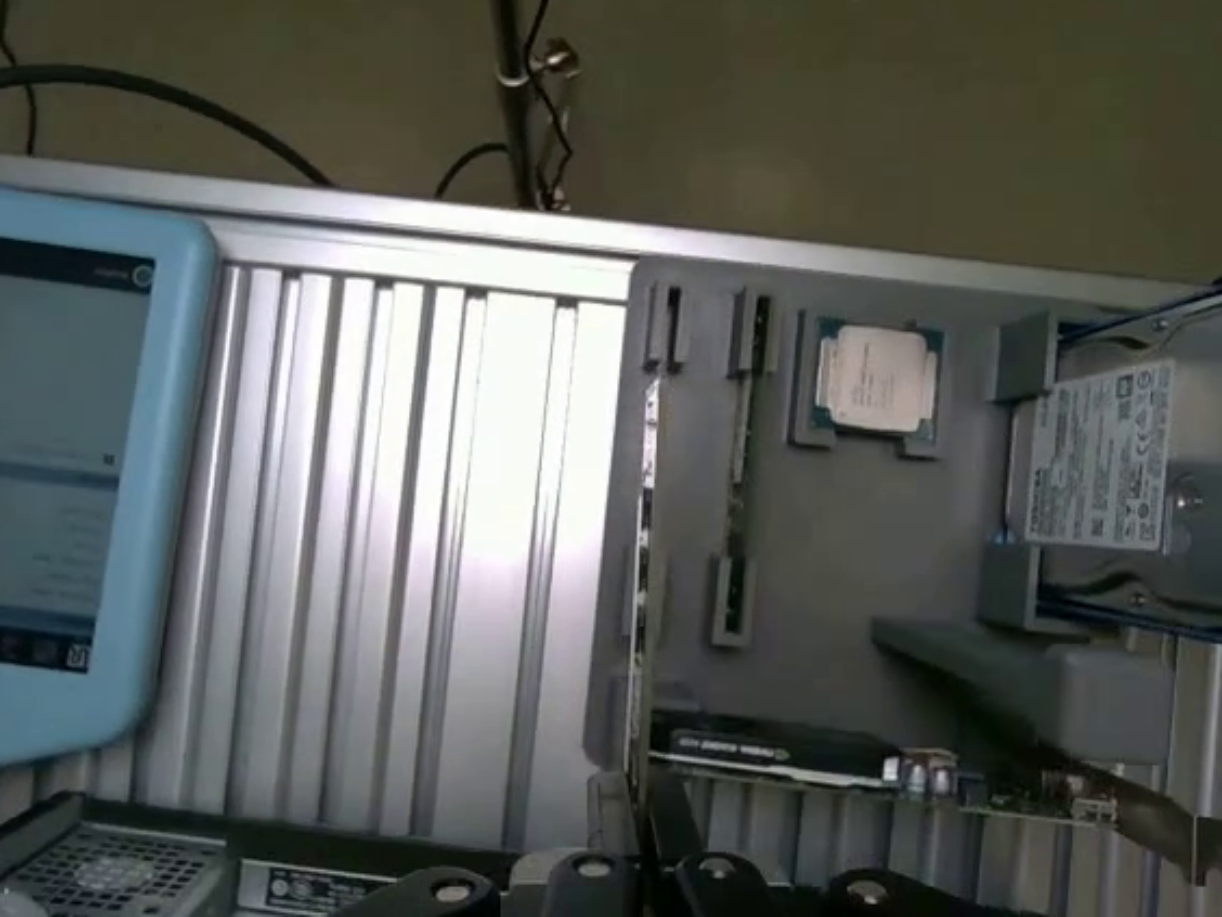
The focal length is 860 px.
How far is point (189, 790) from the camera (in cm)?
35.8
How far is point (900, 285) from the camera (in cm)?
36.8
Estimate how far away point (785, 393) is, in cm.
36.1
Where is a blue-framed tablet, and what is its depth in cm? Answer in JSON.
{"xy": [42, 319], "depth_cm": 33.3}
